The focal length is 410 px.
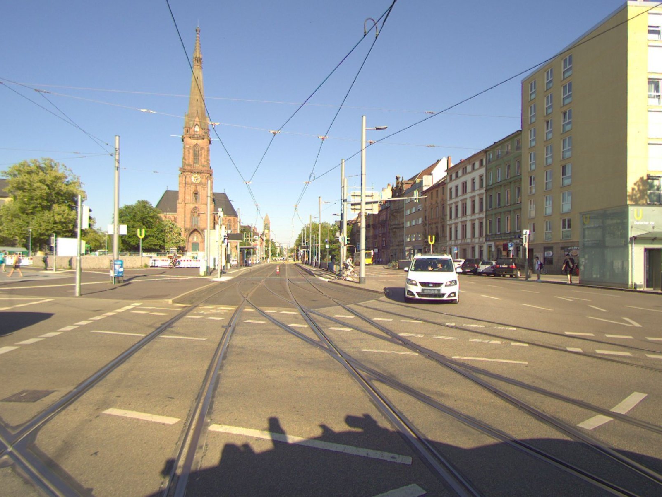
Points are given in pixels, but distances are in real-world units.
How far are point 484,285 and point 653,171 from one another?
2718cm

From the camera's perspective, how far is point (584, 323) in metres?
9.58

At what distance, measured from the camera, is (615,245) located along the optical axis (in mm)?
22500

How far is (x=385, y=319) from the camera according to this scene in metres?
9.85

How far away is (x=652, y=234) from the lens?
2208 cm

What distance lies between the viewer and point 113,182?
70.9ft

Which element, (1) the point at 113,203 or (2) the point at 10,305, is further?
(1) the point at 113,203

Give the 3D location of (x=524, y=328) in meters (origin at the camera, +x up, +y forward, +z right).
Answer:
(-1.65, 8.98, 4.16)

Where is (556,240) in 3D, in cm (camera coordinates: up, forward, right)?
(76, 4464, 2402)

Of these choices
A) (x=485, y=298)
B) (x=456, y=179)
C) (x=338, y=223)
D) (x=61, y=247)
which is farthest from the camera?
(x=456, y=179)

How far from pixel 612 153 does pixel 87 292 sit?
138ft

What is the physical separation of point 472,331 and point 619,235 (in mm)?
18680

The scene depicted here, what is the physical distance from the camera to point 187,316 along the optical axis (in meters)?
10.3

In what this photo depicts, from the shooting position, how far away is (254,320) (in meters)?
9.58

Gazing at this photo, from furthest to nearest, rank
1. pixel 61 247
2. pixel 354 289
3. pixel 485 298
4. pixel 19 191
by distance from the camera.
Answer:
pixel 19 191 > pixel 61 247 > pixel 354 289 > pixel 485 298

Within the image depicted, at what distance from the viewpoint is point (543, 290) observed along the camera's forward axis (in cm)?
1744

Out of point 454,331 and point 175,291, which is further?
point 175,291

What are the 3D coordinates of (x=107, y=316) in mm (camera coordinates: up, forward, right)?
(-1643, 10064, -5651)

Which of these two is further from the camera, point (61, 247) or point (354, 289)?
point (61, 247)

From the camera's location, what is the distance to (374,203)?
30.3m

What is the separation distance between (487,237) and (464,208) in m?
8.53

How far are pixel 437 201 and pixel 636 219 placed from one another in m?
56.8

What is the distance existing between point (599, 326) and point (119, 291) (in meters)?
16.4
